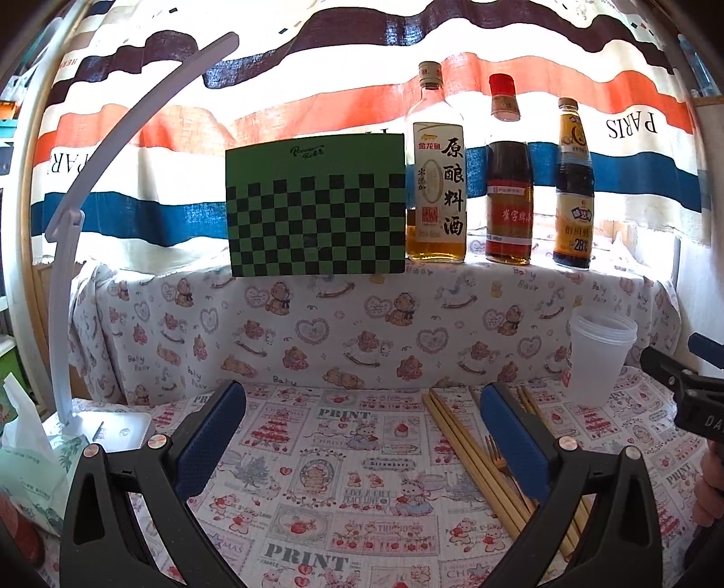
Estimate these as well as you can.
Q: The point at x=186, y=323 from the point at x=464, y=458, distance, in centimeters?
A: 34.9
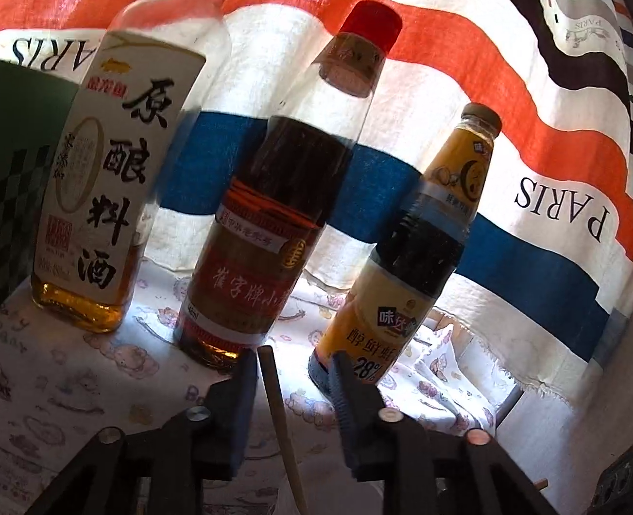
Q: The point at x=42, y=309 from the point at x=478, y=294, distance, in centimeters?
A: 37.3
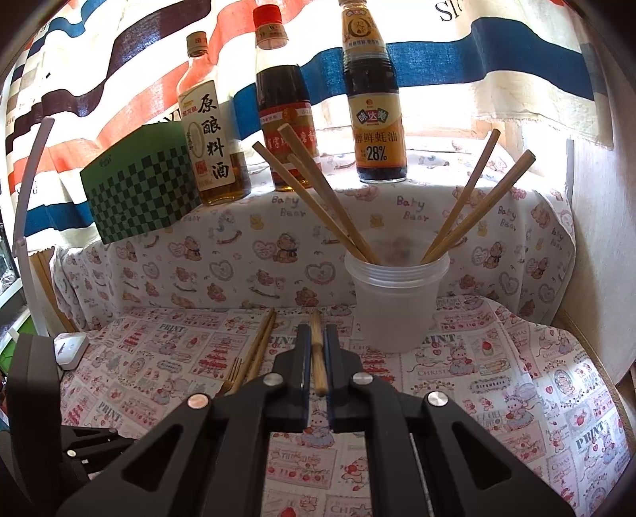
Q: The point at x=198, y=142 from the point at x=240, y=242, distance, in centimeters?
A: 14.1
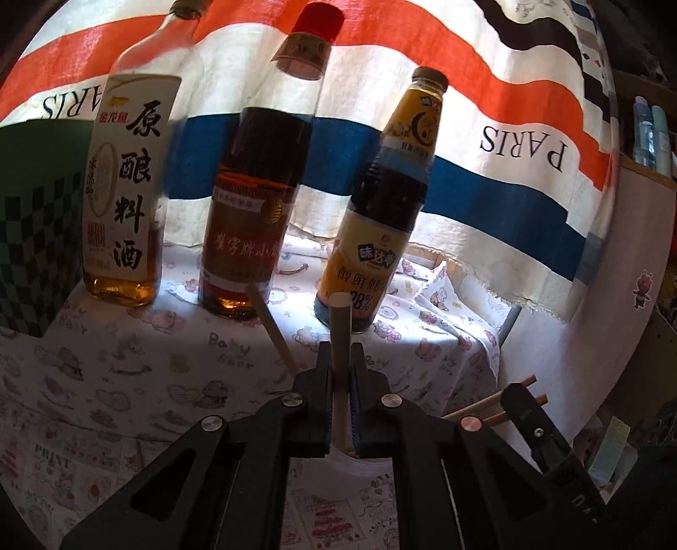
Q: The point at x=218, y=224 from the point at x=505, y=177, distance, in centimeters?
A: 28.8
